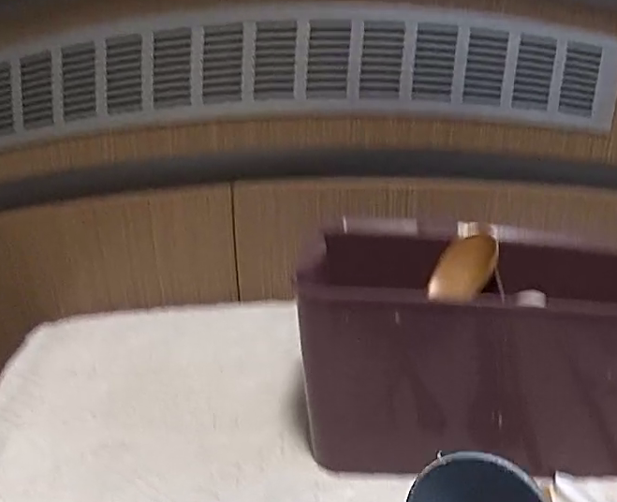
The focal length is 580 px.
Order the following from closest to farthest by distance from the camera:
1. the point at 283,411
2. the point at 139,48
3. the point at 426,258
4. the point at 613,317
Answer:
the point at 613,317
the point at 426,258
the point at 283,411
the point at 139,48

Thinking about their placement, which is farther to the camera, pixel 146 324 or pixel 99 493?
pixel 146 324

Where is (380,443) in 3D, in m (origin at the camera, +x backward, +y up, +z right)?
(-0.265, -0.092, 0.033)

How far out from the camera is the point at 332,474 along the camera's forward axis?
27.7 centimetres

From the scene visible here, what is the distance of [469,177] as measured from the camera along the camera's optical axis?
43.7cm

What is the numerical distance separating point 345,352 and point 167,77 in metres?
0.261

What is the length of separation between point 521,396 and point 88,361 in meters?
0.297

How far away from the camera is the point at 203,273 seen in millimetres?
458

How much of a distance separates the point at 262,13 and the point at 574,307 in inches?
11.51

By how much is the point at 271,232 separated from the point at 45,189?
0.642ft

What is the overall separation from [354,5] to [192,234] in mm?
204

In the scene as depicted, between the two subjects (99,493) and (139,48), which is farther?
(139,48)

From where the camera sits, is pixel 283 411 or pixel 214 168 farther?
pixel 214 168

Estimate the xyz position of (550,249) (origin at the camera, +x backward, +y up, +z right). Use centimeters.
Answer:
(-28.7, 0.4, 12.7)

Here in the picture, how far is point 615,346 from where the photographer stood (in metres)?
0.224

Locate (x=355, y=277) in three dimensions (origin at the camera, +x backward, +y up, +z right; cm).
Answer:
(-30.5, -1.4, 2.5)

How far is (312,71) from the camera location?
0.399m

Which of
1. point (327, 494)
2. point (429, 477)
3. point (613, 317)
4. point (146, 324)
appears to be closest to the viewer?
point (429, 477)

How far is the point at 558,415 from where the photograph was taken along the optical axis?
9.54 inches

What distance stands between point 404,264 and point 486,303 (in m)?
0.079

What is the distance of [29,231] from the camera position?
445mm

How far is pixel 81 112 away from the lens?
16.09 inches

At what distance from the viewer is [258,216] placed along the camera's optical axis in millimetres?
442
